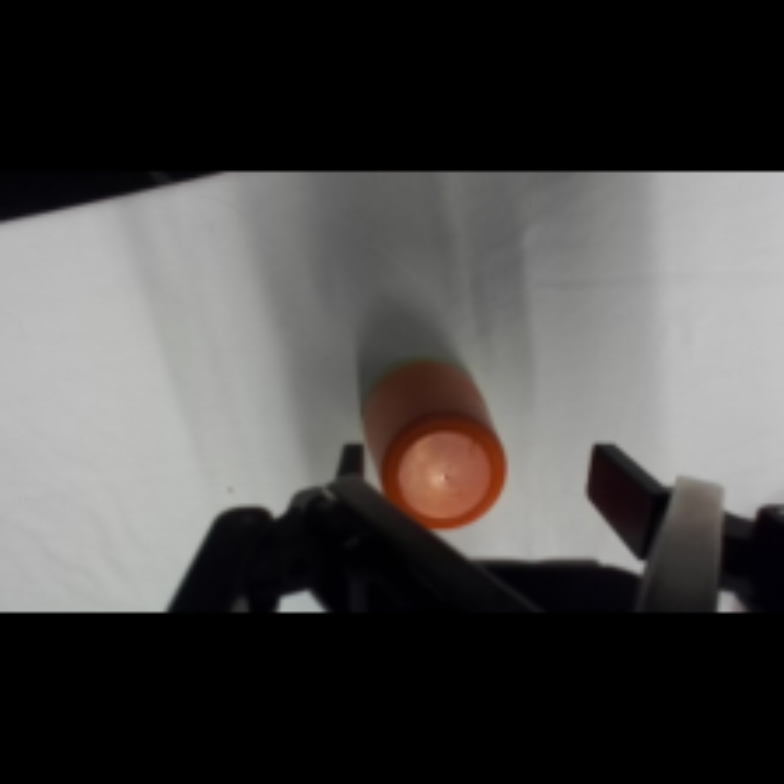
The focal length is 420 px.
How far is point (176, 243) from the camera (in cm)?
24.7
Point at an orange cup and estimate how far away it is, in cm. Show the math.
Pixel: (435, 449)
Edge pixels: (379, 465), (491, 424)
Size in the image = √((491 - 379)² + (465 - 424)²) = 119 px
Real size ≈ 5.4 cm
Distance from the camera = focal length · real size / size in the image = 420 · 5.4 / 119 = 19.1 cm
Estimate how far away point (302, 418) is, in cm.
27.7
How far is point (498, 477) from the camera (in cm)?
19.4
